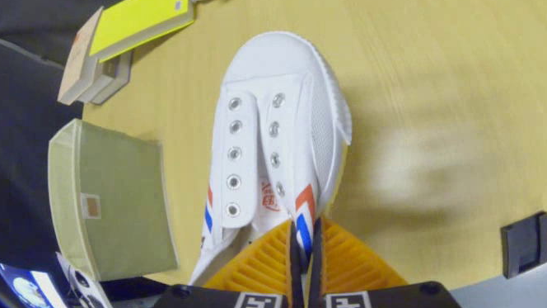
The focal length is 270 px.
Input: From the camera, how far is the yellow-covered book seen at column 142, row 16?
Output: Approximately 0.424 m.
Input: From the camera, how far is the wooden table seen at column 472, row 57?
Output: Approximately 0.197 m.
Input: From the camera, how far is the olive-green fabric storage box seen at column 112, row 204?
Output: Approximately 0.323 m.
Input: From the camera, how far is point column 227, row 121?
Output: Approximately 0.146 m.
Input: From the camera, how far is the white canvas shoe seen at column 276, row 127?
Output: Approximately 0.138 m.
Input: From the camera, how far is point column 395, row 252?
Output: Approximately 0.226 m.
